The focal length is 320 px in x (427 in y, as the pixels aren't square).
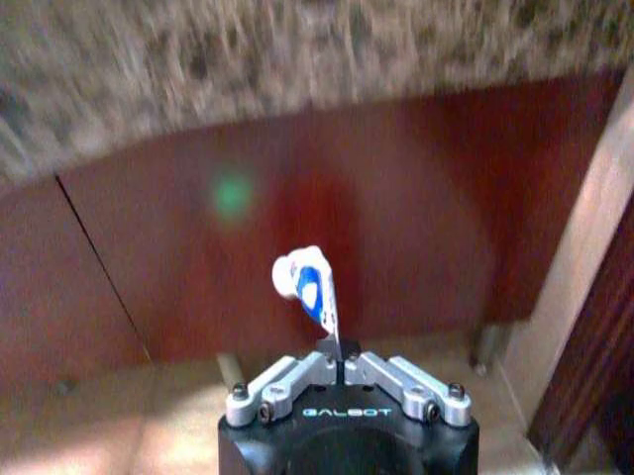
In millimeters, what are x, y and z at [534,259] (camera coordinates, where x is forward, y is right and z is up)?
(578, 388, -18)

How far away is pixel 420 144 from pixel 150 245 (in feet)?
1.42

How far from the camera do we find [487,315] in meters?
0.65

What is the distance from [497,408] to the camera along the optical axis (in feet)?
2.48

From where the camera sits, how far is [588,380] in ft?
1.74

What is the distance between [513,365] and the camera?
0.75m

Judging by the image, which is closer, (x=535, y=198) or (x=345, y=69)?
(x=345, y=69)

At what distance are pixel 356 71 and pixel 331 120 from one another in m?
0.09

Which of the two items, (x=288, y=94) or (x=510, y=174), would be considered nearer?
(x=288, y=94)

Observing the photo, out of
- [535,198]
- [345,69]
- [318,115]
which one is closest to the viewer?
[345,69]

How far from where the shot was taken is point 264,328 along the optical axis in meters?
0.62

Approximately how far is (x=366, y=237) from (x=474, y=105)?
0.21 metres

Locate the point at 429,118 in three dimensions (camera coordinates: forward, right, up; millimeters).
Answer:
(438, 150, 131)

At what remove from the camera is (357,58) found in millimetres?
341

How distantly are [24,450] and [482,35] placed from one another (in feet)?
3.73

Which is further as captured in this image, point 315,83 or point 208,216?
point 208,216

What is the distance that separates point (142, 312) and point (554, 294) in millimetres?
758

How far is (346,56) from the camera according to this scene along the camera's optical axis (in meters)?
0.34

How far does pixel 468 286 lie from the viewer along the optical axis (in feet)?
1.97

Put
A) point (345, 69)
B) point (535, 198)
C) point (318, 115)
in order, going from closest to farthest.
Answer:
point (345, 69), point (318, 115), point (535, 198)

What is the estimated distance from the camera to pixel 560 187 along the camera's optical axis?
50.7 centimetres

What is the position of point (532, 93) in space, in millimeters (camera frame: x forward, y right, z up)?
(428, 285, 153)

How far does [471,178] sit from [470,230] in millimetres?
77
